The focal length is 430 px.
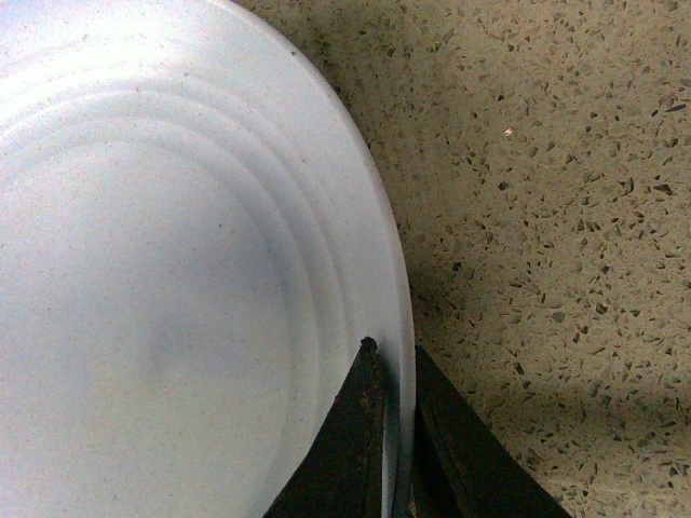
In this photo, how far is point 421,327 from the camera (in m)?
0.12

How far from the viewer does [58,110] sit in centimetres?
14.2

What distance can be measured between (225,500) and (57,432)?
5.9cm

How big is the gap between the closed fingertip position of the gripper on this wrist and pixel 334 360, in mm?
16

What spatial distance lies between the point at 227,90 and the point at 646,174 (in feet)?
0.38

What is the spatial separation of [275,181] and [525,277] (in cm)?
7.2

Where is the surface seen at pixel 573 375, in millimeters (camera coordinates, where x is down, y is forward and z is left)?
(28, 108, -57)

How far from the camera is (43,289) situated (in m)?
0.14

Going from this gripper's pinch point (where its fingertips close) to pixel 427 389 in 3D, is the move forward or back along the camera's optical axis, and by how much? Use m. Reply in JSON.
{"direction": "back", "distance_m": 0.020}

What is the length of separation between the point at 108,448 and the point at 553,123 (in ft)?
0.51

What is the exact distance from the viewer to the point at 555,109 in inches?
4.53

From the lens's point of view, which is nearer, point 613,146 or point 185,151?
point 613,146

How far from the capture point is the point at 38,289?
0.452ft

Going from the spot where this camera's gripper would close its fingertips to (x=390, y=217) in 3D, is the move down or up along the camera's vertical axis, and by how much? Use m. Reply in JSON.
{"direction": "up", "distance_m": 0.032}

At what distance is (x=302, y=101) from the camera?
0.10 meters

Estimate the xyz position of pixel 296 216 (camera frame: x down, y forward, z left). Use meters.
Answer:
(-0.013, 0.118, 0.014)

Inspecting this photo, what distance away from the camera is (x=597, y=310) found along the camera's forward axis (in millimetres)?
108

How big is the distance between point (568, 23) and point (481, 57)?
0.96 inches

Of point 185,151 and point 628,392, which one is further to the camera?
point 185,151

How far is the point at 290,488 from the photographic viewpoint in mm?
60

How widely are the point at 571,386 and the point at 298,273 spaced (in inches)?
2.99

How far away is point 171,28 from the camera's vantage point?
120mm

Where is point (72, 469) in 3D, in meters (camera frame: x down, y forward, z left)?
(0.061, 0.127, 0.081)

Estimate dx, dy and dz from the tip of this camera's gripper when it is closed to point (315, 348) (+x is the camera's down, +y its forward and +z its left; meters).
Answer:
(0.000, 0.014, 0.016)
